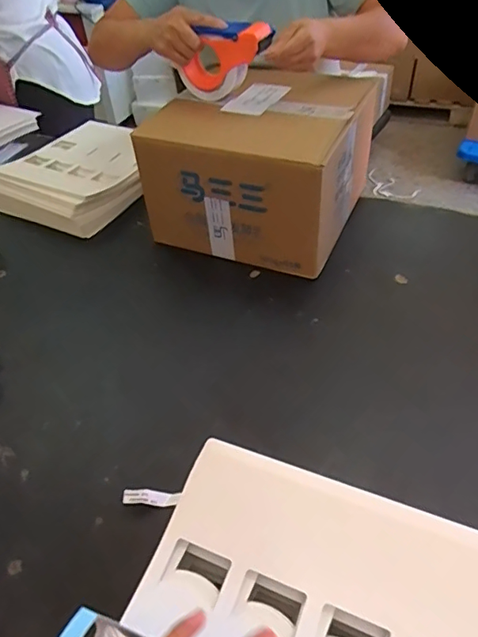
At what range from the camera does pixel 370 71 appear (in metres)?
2.339

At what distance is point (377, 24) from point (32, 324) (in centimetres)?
75.1

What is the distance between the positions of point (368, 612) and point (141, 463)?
31.0cm

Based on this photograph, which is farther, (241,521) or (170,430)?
(170,430)

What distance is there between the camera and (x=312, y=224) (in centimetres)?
75.5

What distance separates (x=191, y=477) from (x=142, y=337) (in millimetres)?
323

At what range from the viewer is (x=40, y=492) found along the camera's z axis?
1.913 ft

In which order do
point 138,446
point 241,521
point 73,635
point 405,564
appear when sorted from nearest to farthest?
point 73,635
point 405,564
point 241,521
point 138,446

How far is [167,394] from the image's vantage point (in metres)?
0.664

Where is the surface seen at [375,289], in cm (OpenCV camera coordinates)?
(21.8, -4.6, 79.1)

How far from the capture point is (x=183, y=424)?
62.1cm

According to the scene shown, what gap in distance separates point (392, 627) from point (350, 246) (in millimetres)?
632

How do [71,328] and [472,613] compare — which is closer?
[472,613]

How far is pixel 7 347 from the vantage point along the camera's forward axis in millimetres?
741

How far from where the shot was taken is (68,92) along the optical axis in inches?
53.92

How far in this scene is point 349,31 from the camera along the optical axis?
794mm

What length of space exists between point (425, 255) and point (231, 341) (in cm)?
40.6

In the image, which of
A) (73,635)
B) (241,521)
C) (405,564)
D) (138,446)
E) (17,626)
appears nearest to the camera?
(73,635)

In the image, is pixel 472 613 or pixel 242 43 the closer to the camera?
pixel 472 613

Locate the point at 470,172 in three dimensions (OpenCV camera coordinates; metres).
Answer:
(1.097, -0.692, 2.349)

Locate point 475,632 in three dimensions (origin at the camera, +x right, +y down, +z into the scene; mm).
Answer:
(170, 227, 357)

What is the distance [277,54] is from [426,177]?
1927mm

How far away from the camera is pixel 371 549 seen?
15.59 inches
